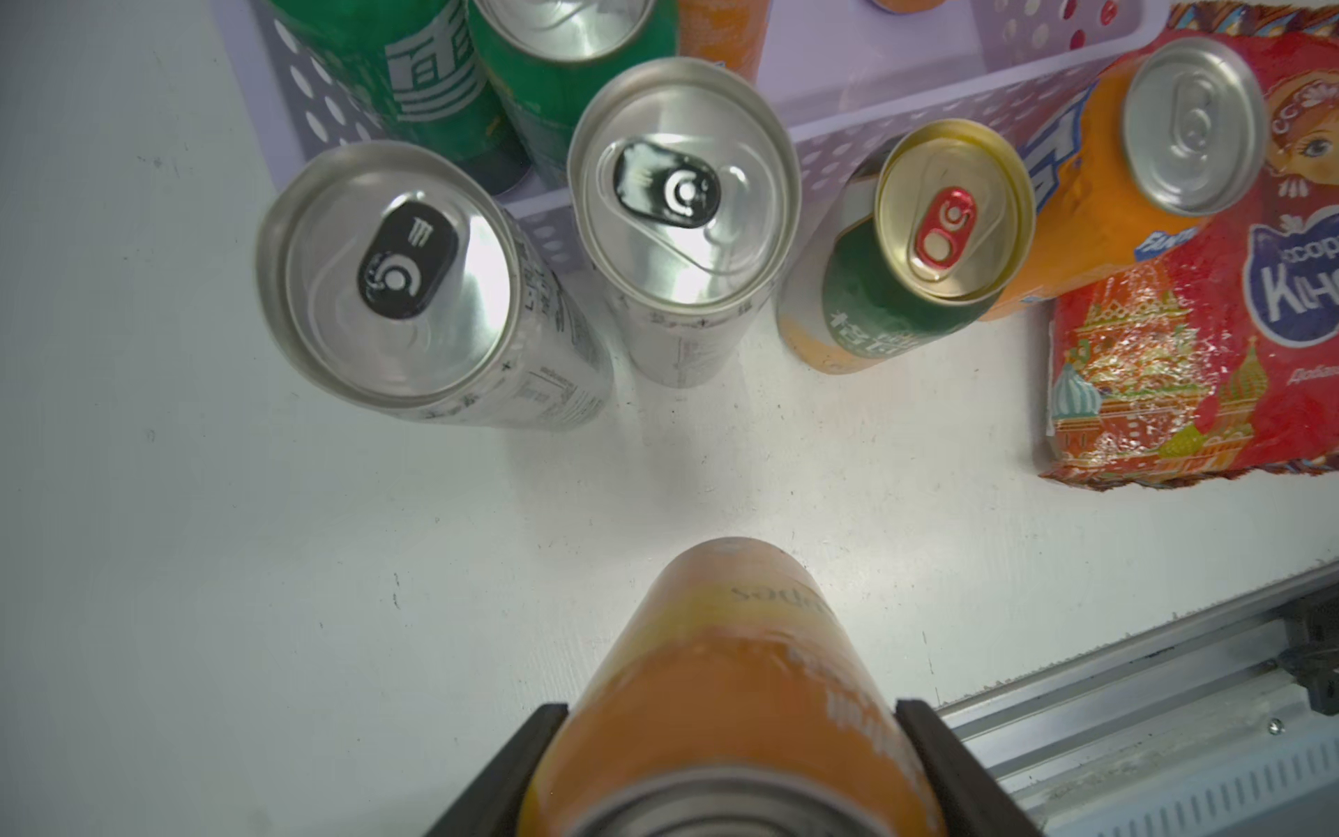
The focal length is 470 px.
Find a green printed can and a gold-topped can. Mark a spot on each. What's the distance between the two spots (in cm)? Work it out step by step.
Green printed can: pixel (397, 50), depth ≈ 14.4 cm
Gold-topped can: pixel (932, 224), depth ≈ 15.2 cm
Gap in the image plane ≈ 17.4 cm
Depth gap = 15.2 - 14.4 = 0.8 cm
Straight-line distance = √(gap in the image plane² + depth gap²) = √(17.4² + 0.8²) = 17.4 cm
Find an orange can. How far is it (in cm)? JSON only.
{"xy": [708, 759], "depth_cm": 5.6}
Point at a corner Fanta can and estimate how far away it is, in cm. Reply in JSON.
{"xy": [1146, 155], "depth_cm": 15.9}
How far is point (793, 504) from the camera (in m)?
0.267
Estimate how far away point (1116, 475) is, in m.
0.250
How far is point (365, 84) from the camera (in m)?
0.155
